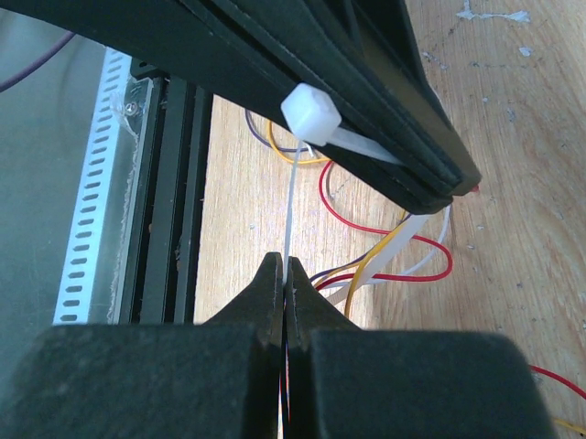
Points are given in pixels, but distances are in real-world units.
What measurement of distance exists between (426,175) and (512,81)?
6.51 inches

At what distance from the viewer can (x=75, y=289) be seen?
277 millimetres

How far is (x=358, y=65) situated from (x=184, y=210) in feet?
0.73

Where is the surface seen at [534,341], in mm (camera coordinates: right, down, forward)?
(107, 54, 159)

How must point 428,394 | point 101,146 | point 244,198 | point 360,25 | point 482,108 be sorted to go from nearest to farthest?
1. point 428,394
2. point 360,25
3. point 482,108
4. point 244,198
5. point 101,146

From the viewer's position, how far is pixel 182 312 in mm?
234

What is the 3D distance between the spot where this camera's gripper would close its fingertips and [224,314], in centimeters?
6.4

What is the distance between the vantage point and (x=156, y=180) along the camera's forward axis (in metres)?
0.28

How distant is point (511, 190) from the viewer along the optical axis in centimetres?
18.0

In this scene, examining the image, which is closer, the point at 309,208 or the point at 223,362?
the point at 223,362

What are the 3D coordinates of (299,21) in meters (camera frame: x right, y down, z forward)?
(0.001, -0.036, 0.064)

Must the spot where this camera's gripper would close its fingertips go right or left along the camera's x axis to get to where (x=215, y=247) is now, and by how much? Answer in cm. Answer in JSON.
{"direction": "left", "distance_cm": 4.8}

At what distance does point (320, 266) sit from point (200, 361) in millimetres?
175

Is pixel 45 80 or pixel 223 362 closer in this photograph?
pixel 223 362

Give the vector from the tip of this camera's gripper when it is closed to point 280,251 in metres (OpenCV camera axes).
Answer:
(-0.003, 0.000, 0.071)

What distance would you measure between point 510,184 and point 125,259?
253 mm

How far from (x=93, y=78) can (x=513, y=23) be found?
35.0cm

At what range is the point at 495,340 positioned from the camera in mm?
33

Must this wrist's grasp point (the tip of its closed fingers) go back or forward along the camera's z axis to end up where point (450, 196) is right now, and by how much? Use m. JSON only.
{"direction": "back", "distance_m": 0.069}

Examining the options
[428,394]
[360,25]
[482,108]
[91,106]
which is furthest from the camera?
[91,106]

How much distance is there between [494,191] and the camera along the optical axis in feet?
0.60

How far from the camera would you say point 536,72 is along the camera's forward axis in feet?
0.63

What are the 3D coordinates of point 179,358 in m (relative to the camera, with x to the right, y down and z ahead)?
(-0.010, 0.012, 0.032)

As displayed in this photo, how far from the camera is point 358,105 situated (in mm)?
69

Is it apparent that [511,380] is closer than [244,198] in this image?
Yes

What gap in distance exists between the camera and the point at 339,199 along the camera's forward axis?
21.5cm

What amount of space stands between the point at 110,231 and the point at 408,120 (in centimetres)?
26.9
